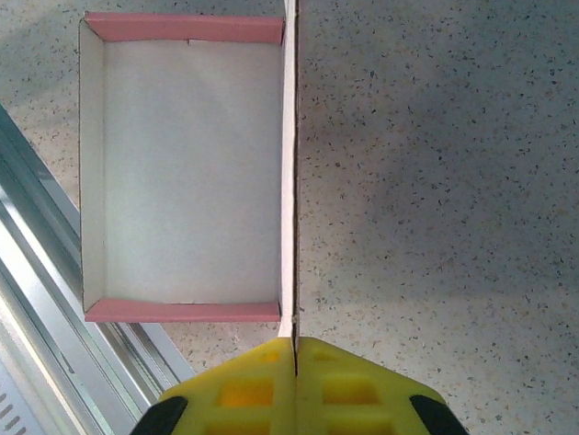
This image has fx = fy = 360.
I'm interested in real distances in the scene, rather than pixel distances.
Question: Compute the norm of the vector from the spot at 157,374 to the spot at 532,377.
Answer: 27.0 cm

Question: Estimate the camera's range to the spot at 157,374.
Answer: 28.1 cm

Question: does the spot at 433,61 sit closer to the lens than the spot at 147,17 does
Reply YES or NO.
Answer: NO

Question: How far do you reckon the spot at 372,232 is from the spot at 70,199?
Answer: 25.8 cm

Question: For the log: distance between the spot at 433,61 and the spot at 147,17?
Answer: 20.0 cm

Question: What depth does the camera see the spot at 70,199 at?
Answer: 31.3 cm

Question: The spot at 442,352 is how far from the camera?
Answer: 24.4 cm

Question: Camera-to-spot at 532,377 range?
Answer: 23.2 cm

